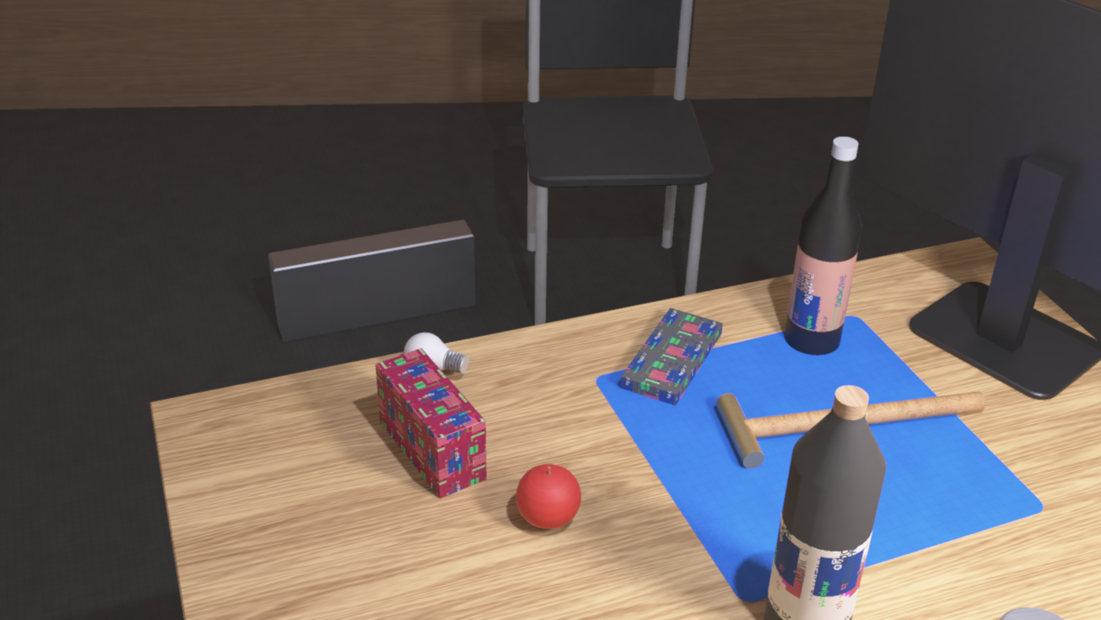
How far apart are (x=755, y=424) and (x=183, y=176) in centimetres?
273.8

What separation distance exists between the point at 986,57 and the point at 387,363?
0.83 m

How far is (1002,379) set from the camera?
1.67 metres

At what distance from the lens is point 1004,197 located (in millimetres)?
1654

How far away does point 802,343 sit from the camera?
5.600ft

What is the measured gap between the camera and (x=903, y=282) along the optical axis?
1854 mm

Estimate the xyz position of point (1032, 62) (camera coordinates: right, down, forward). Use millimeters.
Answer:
(584, -300, 1550)

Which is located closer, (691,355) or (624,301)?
(691,355)

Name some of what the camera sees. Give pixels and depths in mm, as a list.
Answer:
- box (672,356): 1671 mm
- monitor (998,167): 1644 mm

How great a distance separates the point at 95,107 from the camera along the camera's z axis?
13.848ft

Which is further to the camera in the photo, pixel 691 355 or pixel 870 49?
pixel 870 49

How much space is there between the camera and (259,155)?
3984 millimetres

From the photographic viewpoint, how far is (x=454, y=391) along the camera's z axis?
149.5cm

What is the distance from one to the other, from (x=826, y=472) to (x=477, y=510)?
0.46 m

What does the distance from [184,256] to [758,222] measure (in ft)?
5.34

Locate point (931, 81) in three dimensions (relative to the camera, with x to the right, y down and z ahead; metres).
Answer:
(0.497, -0.298, 1.669)

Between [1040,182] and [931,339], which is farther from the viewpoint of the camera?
[931,339]

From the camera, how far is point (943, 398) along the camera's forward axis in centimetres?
160.3
